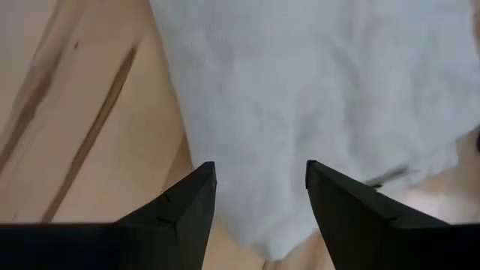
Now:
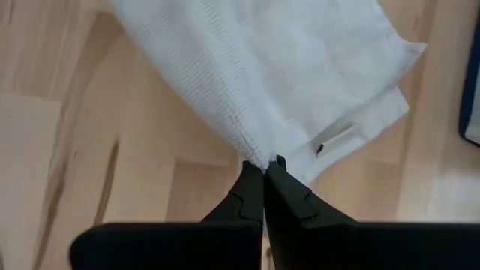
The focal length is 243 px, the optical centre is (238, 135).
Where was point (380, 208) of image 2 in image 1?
hidden
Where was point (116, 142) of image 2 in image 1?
[137, 45]
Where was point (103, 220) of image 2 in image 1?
[96, 142]
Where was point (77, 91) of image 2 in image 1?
out of view
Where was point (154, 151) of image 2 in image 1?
[181, 71]
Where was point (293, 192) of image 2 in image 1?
on the gripper
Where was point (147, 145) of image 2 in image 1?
[175, 62]
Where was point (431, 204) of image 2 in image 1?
[434, 209]
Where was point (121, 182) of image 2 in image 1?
[131, 99]
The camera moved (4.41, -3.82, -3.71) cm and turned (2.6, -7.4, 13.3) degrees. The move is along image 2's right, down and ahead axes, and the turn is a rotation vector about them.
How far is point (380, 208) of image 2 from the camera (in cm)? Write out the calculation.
Same point in image 1: hidden, so can't triangulate
Depth ≈ 24.1 cm
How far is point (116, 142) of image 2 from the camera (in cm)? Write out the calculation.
Same point in image 1: (137, 45)
Lens distortion: small
Without the rotation = (137, 45) rotated by (-2.6, 7.4, -13.3) degrees = (158, 82)
Parallax in y = 82 − 142 = -60 px
Pixels from centre = 82 − 135 = -53 px
Depth = (focal length × move down − pixels from centre × move ahead) / parallax = (243 × (-3.82) − (-53) × (-3.71)) / (-60) = (-928.26 − 196.63) / (-60) = -1124.89 / (-60) = 18.7 cm
